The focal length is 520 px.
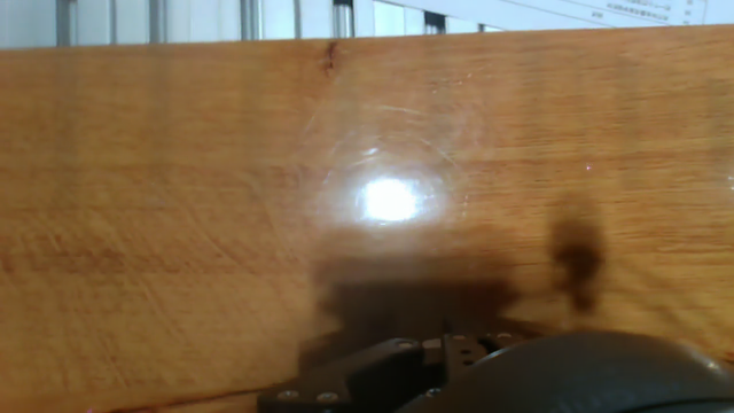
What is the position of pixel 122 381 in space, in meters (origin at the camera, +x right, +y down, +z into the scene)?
(-0.119, 0.081, 0.246)

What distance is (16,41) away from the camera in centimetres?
25.4

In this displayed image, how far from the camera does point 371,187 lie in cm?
25.2

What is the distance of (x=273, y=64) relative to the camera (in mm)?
253

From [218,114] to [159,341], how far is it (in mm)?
112

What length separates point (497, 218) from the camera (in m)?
0.252

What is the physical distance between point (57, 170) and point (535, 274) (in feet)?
0.770

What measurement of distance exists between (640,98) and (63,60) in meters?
0.282

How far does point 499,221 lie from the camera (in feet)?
0.827

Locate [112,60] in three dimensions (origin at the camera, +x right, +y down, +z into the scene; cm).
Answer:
(-12.7, -7.2, 25.2)

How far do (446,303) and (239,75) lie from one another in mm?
150

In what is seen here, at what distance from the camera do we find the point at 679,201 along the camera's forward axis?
25.4 cm

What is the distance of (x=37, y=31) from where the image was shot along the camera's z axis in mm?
254

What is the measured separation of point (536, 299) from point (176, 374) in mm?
175

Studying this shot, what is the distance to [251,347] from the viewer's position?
9.74 inches

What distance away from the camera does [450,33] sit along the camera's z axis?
256 millimetres

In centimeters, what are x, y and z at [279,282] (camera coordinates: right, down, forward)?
(-4.6, 3.6, 24.9)

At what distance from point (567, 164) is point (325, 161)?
11.8 cm
